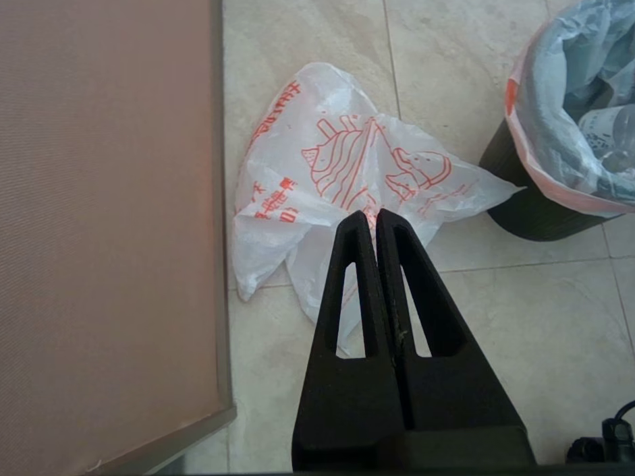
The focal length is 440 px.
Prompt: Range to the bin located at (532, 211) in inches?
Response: About 23 in

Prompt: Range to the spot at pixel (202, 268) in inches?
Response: About 22 in

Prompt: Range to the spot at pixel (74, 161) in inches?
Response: About 13 in

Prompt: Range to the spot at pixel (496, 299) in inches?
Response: About 26 in

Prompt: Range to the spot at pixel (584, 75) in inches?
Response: About 22 in

